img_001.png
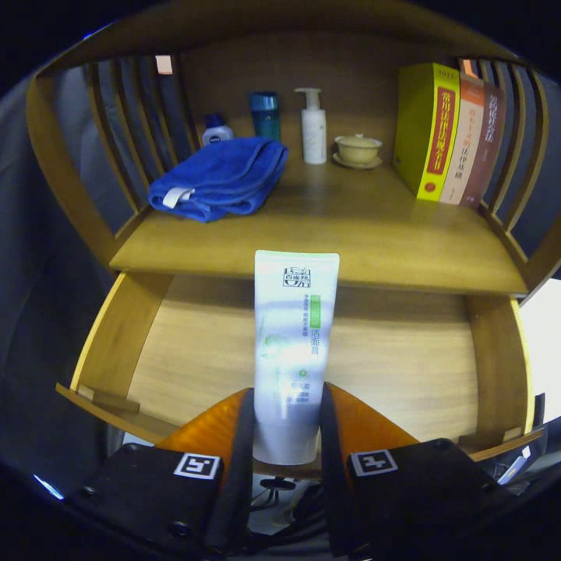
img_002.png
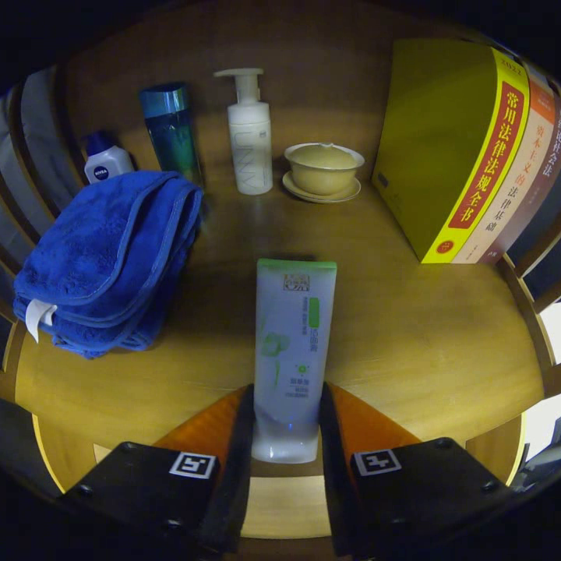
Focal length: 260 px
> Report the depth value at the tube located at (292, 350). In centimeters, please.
11.8 cm
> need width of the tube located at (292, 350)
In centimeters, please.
3.4 cm
